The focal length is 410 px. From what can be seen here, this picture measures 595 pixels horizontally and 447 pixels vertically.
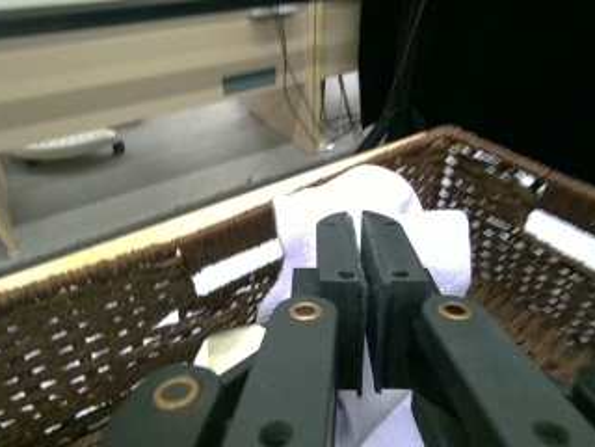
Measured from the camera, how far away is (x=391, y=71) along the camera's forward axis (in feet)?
4.78

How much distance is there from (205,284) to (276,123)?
5.787 ft

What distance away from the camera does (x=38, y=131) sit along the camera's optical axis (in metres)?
1.20

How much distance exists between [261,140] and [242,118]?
27.5 centimetres

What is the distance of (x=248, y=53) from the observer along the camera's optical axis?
55.06 inches

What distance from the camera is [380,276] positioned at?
8.0cm

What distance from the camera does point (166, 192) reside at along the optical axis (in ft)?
5.14

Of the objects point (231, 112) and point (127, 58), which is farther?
point (231, 112)

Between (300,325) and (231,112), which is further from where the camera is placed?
(231,112)

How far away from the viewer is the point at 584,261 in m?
0.26

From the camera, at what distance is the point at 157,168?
1707mm

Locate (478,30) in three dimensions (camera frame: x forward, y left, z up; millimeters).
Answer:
(1271, -584, 620)

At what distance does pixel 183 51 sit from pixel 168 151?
24.32 inches

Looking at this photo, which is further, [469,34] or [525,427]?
[469,34]

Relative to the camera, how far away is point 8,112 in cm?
113.8

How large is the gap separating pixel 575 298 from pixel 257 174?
57.05 inches

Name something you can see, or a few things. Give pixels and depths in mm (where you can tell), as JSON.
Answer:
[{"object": "sock", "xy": [437, 243]}, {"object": "basket wall", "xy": [58, 326], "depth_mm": 213}]

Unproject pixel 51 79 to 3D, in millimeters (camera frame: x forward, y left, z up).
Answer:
(1148, 688, 403)
